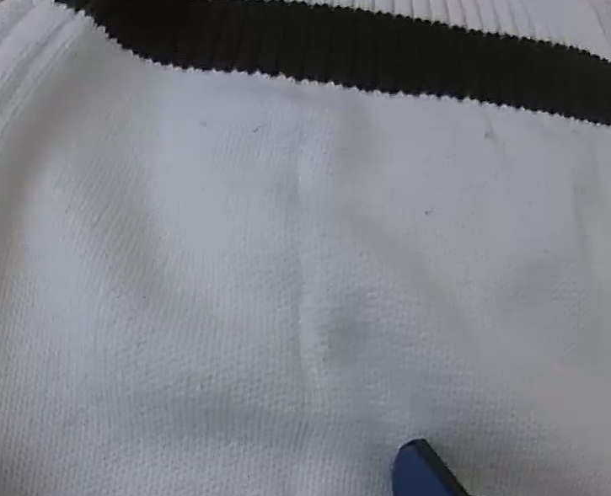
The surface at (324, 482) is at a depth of 119 mm.
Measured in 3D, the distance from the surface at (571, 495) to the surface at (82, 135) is 174 mm.
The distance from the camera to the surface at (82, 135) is 134 mm.
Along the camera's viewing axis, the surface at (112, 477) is 115 mm out.
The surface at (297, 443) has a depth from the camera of 121 mm.
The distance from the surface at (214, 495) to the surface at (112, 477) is 27 mm.
